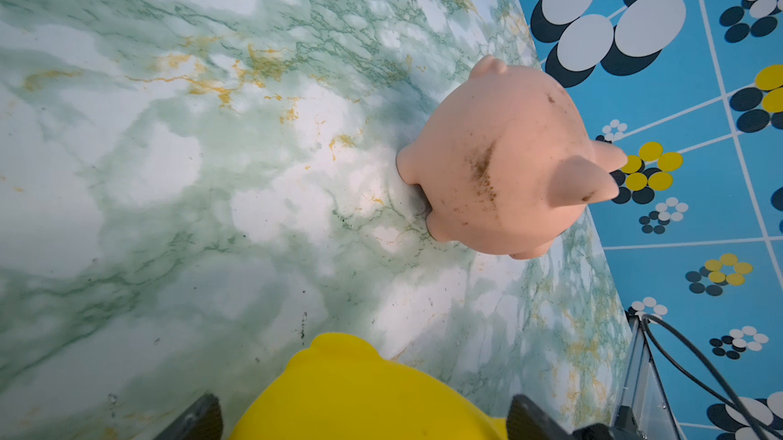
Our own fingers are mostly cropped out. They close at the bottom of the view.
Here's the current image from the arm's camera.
Prompt: Tell me if the tool tip is pointed at the pale pink piggy bank with no more than 4.1 cm of miss.
Response: No

Prompt: How far into the scene is the pale pink piggy bank, counting from the camera?
Response: About 17.0 cm

